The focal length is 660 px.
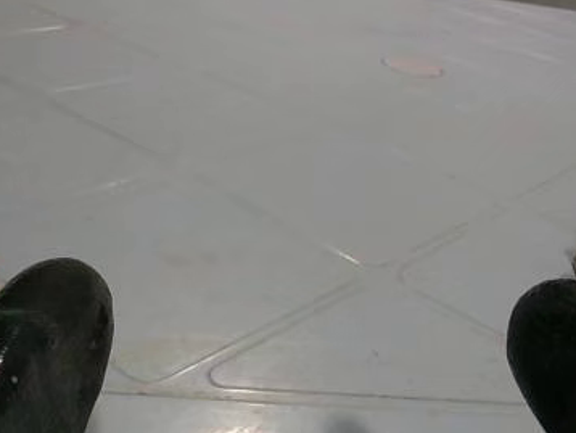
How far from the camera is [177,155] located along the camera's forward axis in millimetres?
337

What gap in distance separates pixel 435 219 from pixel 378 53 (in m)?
0.28

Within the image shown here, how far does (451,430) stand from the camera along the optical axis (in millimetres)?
208

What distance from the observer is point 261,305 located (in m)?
0.24

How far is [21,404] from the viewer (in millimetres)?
67

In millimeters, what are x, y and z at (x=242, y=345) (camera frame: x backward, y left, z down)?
(-226, 16, 45)

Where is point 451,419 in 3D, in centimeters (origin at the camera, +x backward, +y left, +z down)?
(-21.2, -5.3, 6.7)

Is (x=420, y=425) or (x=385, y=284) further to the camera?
(x=385, y=284)

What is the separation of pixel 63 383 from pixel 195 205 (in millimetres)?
220

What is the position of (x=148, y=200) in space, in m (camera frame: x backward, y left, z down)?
(-0.296, 0.064, -0.007)

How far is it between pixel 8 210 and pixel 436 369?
186 mm

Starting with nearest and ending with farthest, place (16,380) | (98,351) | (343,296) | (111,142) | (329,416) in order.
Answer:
(16,380) < (98,351) < (329,416) < (343,296) < (111,142)

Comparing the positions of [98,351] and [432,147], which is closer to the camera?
[98,351]

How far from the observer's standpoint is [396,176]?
0.35 m

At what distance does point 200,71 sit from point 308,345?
271mm

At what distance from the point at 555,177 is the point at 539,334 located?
0.32 meters

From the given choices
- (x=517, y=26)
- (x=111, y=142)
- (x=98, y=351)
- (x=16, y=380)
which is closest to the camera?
(x=16, y=380)

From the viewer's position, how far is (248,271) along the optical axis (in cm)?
26.2

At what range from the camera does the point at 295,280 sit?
261mm

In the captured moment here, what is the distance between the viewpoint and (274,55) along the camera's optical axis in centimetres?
50.9

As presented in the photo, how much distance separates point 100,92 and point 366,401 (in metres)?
0.27

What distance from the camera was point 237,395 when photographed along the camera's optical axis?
207 millimetres

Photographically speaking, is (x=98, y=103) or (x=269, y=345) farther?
(x=98, y=103)
